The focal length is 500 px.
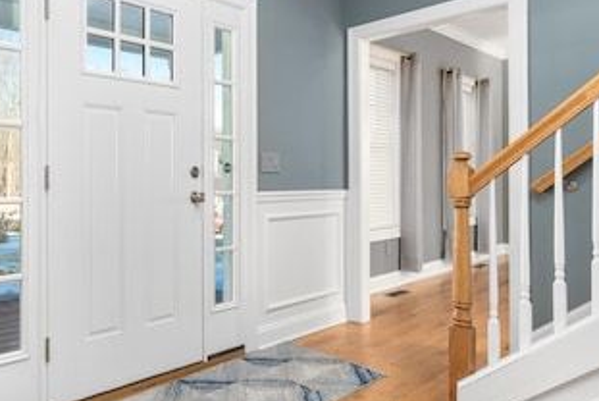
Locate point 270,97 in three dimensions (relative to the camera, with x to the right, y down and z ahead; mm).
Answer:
(-197, -635, 3062)

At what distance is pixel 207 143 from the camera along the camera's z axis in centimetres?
262

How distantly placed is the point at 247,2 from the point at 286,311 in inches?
74.3

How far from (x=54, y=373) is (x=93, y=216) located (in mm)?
686

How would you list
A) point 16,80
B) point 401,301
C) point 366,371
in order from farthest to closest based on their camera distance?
point 401,301
point 366,371
point 16,80

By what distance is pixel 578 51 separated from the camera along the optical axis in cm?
283

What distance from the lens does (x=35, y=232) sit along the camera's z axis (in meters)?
1.88

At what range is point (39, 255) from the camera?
74.8 inches

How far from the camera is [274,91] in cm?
309

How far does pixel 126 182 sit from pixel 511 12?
2291 millimetres

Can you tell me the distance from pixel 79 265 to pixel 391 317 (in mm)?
2487

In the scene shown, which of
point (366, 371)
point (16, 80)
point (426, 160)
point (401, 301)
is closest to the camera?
point (16, 80)

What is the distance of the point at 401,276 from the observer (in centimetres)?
514

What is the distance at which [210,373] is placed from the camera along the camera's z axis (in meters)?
2.58

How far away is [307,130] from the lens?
11.0 ft

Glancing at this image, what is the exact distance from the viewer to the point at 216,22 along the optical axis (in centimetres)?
268

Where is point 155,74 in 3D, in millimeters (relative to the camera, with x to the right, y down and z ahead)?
(-726, -633, 2368)

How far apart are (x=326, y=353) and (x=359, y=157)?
138cm

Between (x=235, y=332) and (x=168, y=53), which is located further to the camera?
(x=235, y=332)

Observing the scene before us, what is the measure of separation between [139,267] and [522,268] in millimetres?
1597

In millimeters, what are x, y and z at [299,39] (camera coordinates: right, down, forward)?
(-24, -1050, 3271)

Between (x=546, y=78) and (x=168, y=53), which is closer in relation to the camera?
(x=168, y=53)

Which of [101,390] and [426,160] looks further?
[426,160]
